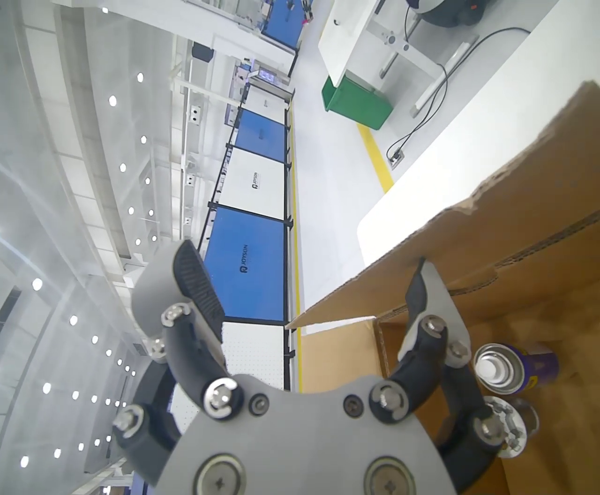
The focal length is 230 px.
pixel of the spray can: column 501, row 365
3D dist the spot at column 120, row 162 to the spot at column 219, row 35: 5.19 meters
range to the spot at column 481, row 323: 0.29 meters
